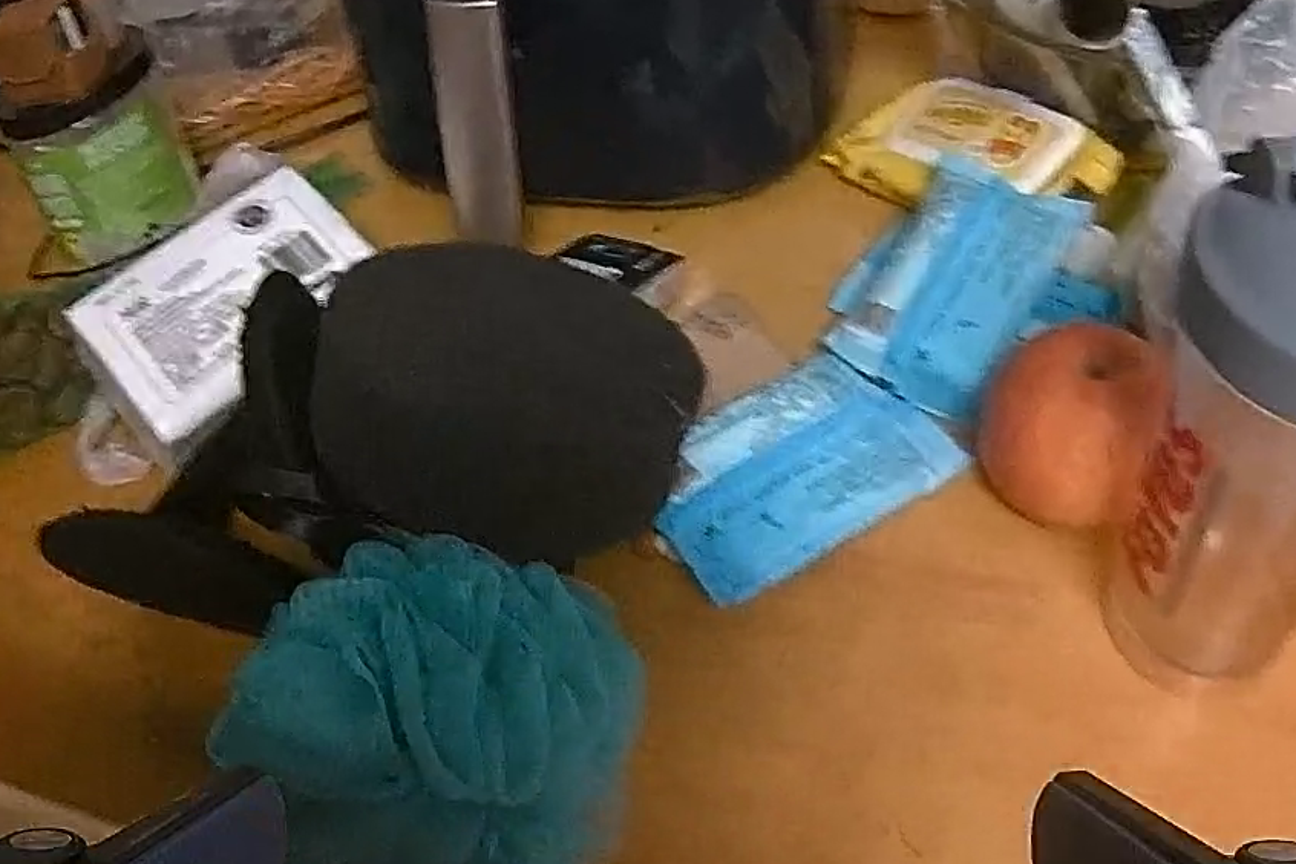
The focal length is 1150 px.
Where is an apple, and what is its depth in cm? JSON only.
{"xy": [1074, 402], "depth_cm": 38.2}
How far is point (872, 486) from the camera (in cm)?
42.0
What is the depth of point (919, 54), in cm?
64.7
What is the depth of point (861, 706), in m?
0.38
